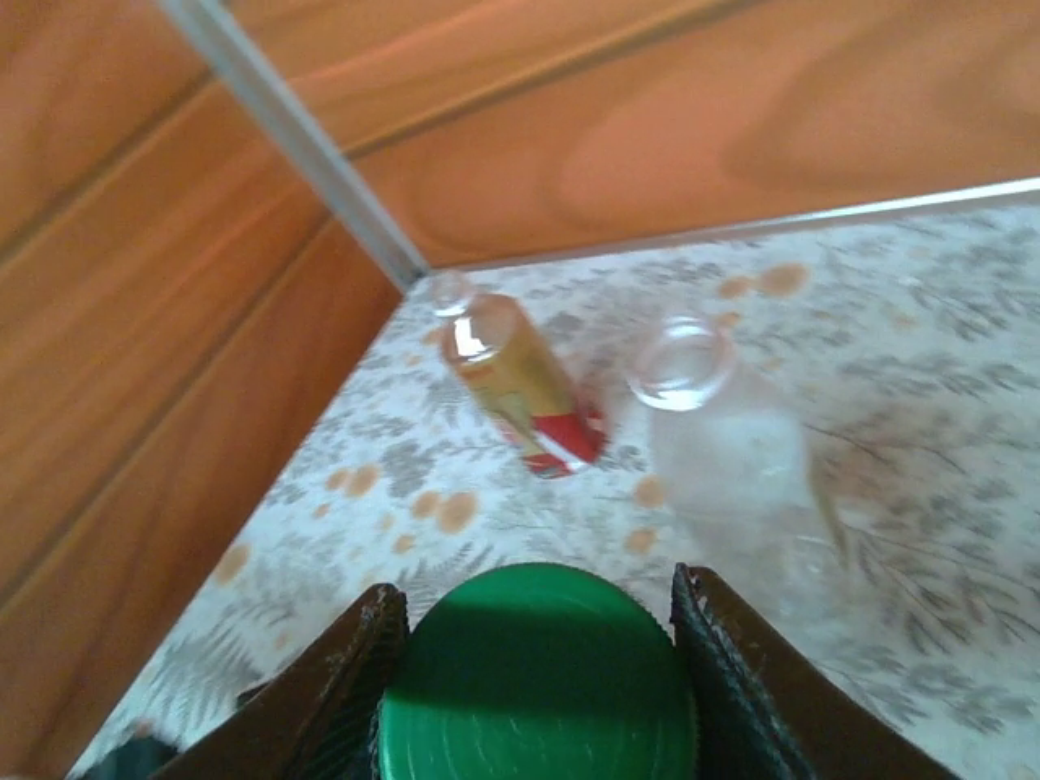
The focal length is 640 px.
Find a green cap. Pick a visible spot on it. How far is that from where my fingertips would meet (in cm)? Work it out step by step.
Where the fingertips would meet: pixel (535, 607), depth ≈ 9.6 cm
Green cap: pixel (537, 675), depth ≈ 8.3 cm
Ahead = object depth - fingertip depth = 8.3 - 9.6 = -1.3 cm
Right of the fingertips ≈ 0.0 cm
Down from the fingertips ≈ 0.4 cm
Straight-line distance = √(ahead² + right² + down²) = √((-1.3)² + 0.0² + 0.4²) = 1.4 cm
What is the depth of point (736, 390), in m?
0.237
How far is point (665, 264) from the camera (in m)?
0.612
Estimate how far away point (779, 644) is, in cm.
6.8
